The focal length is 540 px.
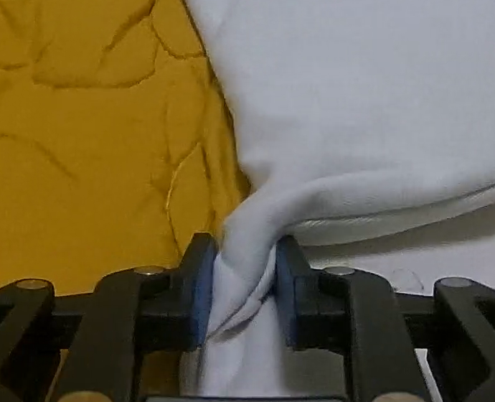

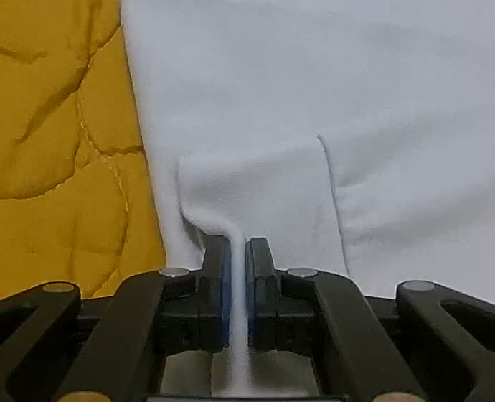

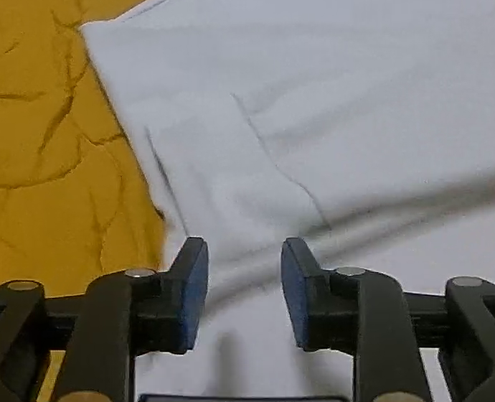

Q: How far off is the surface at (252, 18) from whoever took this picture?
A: 32.1 cm
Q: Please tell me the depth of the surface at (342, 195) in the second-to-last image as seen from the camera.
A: 15.5 cm
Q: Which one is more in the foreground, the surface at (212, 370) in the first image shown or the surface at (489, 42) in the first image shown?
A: the surface at (212, 370) in the first image shown
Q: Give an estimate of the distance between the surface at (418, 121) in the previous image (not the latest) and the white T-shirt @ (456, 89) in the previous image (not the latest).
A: 2.7 cm
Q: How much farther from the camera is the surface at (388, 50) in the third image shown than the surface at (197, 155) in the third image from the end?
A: 10.4 cm
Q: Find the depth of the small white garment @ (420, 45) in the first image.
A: 21.1 cm
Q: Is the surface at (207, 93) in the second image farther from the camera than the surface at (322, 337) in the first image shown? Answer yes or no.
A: yes
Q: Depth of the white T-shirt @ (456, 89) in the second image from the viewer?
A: 18.3 cm
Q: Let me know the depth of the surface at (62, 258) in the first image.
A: 15.6 cm
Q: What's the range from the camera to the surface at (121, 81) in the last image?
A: 29.4 cm
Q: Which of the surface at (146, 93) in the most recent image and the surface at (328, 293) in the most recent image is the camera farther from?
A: the surface at (146, 93) in the most recent image
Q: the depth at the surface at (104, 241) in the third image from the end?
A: 16.2 cm
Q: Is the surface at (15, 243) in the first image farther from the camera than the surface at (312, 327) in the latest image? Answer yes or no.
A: yes
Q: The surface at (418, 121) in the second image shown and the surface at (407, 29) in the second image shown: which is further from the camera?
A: the surface at (407, 29) in the second image shown
